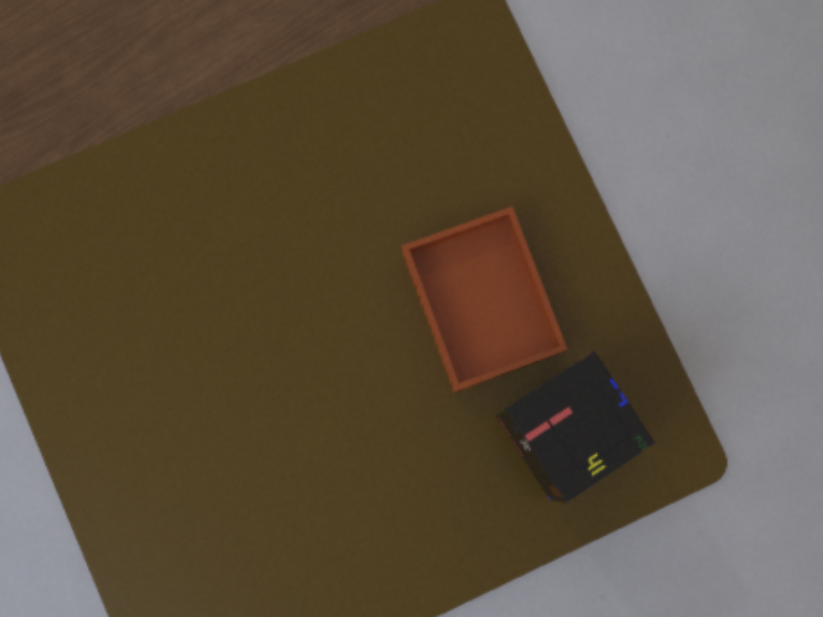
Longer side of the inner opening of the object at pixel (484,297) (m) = 0.097 m
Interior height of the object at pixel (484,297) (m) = 0.017 m
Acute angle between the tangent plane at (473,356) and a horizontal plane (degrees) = 0°
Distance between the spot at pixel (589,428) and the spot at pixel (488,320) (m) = 0.130 m
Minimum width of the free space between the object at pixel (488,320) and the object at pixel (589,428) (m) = 0.011 m
